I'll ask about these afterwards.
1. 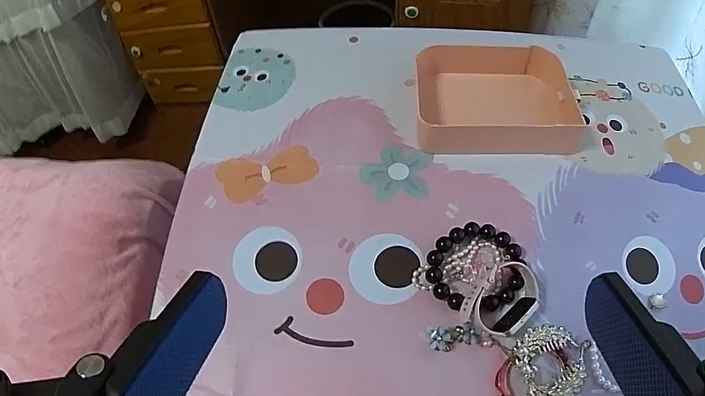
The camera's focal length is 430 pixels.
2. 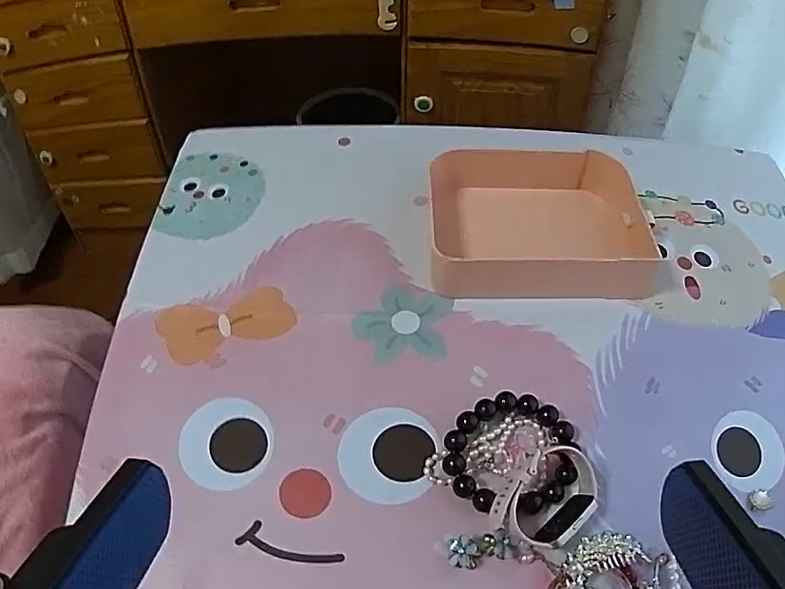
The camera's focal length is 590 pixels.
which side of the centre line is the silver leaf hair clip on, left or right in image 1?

right

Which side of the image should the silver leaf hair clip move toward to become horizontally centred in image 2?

left

